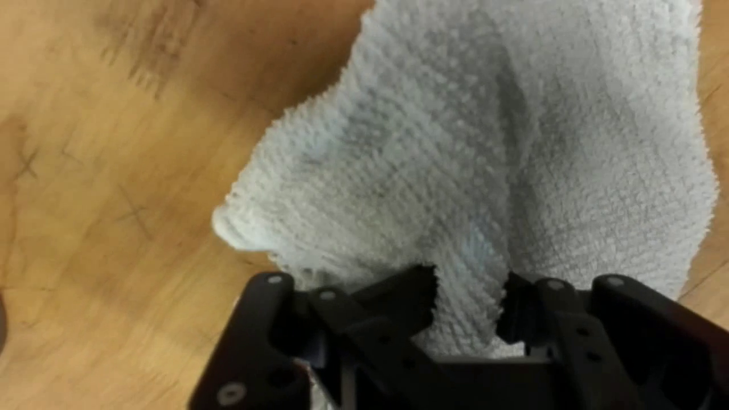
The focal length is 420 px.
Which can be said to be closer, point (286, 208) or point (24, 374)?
point (286, 208)

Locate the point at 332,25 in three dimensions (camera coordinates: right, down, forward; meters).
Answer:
(-0.011, -0.061, 0.141)

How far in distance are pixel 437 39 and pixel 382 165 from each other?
0.043 metres

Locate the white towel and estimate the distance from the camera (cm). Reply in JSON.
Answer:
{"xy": [603, 159], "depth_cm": 15.0}

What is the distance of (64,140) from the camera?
0.151 metres

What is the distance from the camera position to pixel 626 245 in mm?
159

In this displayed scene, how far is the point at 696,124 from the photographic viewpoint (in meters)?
0.148

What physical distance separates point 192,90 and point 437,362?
4.76 inches

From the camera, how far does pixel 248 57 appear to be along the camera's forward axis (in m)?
0.143

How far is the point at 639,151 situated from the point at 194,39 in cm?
15.9

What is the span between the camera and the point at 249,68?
0.474 feet

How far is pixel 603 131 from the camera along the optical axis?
0.147 metres

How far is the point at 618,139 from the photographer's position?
0.148m

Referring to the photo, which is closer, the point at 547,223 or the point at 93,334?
the point at 547,223

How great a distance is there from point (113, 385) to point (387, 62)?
189 millimetres

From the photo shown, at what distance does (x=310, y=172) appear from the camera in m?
0.142

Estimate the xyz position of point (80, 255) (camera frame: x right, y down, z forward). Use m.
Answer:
(-0.115, 0.019, 0.169)
